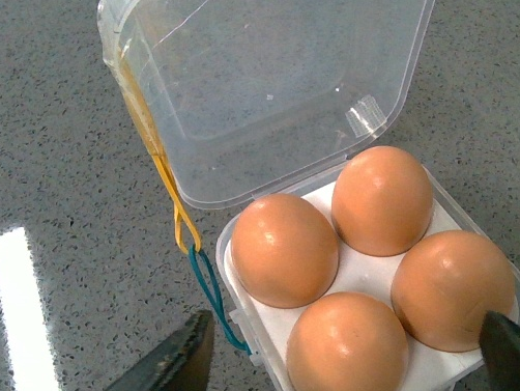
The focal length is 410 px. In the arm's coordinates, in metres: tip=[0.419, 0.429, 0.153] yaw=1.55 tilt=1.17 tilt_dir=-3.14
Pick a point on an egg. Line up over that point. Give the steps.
Egg: at (347, 356)
Where the gripper would land: (337, 368)
Gap right in the picture ≈ 0.003 m
Gap up in the picture ≈ 0.003 m
Picture right, in the arm's axes = (cos(yaw), sin(yaw)) = (cos(1.55), sin(1.55)) = (0.021, 1.000)
Picture up, in the arm's axes = (-sin(yaw), cos(yaw)) = (-1.000, 0.021)
Move = gap right × picture right + gap up × picture up = 0.003 × (0.021, 1.000) + 0.003 × (-1.000, 0.021) = (-0.003, 0.003) m
Target = tip + move = (0.419, 0.429) + (-0.003, 0.003) = (0.416, 0.432) m
Distance to move = √((-0.003)² + 0.003²) = 0.004 m
Lined up already (within 0.02 m)? 0.004 < 0.02, so yes
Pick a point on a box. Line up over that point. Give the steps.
Box: at (431, 387)
Where the gripper would land: (337, 368)
Gap right in the picture ≈ 0.033 m
Gap up in the picture ≈ 0.000 m
Picture right, in the arm's axes = (cos(yaw), sin(yaw)) = (cos(1.55), sin(1.55)) = (0.021, 1.000)
Picture up, in the arm's axes = (-sin(yaw), cos(yaw)) = (-1.000, 0.021)
Move = gap right × picture right + gap up × picture up = 0.033 × (0.021, 1.000) + 0.000 × (-1.000, 0.021) = (0.001, 0.033) m
Target = tip + move = (0.419, 0.429) + (0.001, 0.033) = (0.420, 0.462) m
Distance to move = √(0.001² + 0.033²) = 0.033 m
Lined up already (within 0.02 m)? 0.033 ≥ 0.02, so no
